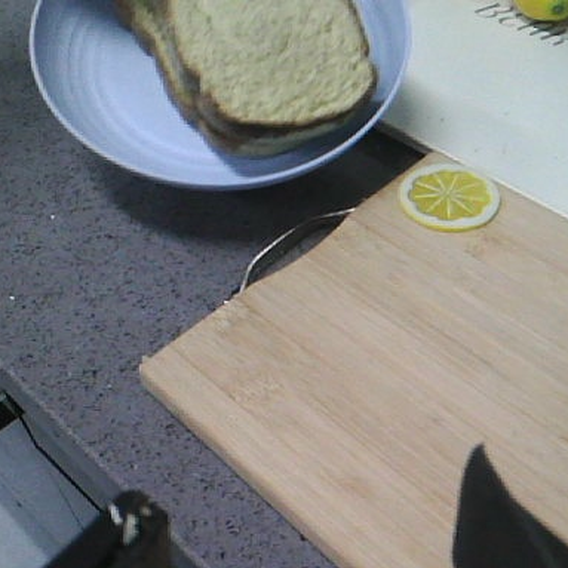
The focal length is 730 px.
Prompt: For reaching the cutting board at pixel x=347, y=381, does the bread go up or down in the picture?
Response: down

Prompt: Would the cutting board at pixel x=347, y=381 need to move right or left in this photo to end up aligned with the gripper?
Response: left

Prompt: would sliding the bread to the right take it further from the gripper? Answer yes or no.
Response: No

